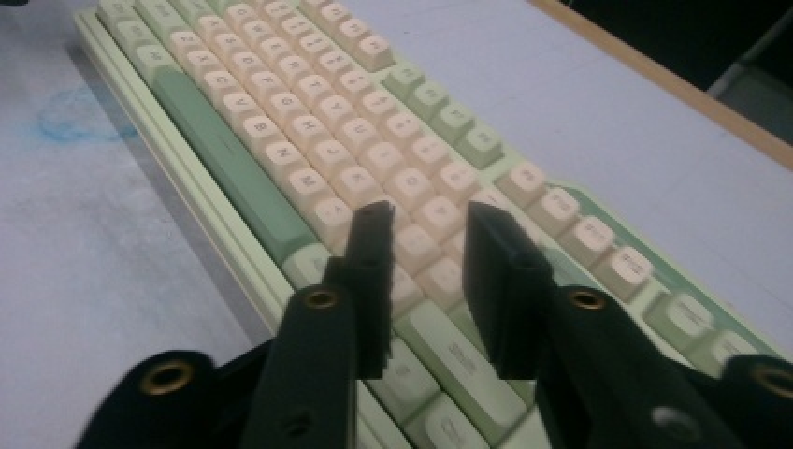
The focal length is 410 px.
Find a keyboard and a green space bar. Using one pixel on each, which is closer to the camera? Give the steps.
Keyboard: pixel (298, 126), depth ≈ 18.6 cm
Green space bar: pixel (279, 229), depth ≈ 15.3 cm
Compare the depths: 15.3 < 18.6
Closer to the camera: green space bar
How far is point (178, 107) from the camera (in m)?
0.18
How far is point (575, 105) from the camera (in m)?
0.31
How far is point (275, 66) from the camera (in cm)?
21.3
